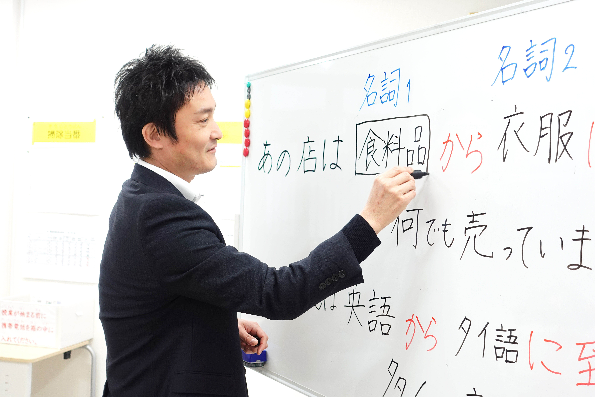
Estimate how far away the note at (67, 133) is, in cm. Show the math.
Edge pixels: (32, 133), (95, 131)
Physical size ≈ 29.1 cm
Apparent size = √((95 - 32)² + (133 - 131)²) = 63 px
Focal length ≈ 730 px
Distance = focal length · physical size / apparent size = 730 · 29.1 / 63 = 337.2 cm
